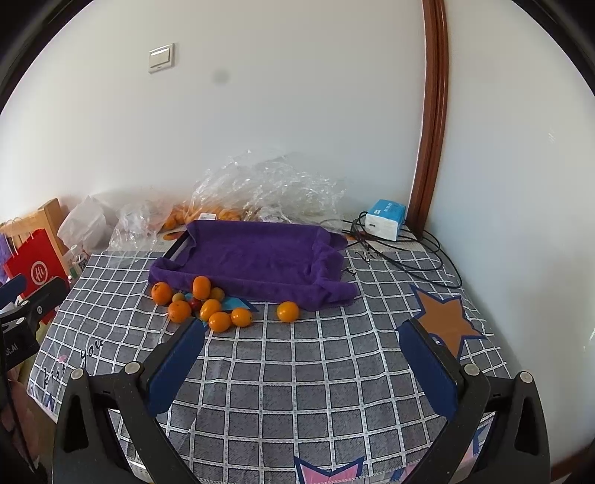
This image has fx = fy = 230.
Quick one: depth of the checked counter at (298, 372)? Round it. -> The checked counter at (298, 372) sits about 0.28 metres away.
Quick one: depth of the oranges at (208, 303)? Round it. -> The oranges at (208, 303) sits about 0.34 metres away.
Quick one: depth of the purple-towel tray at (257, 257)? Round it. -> The purple-towel tray at (257, 257) sits about 0.48 metres away.
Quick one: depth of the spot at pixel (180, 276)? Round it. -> The spot at pixel (180, 276) sits about 0.38 metres away.
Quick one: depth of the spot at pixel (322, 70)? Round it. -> The spot at pixel (322, 70) sits about 0.47 metres away.
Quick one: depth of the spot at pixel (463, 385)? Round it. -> The spot at pixel (463, 385) sits about 0.06 metres away.
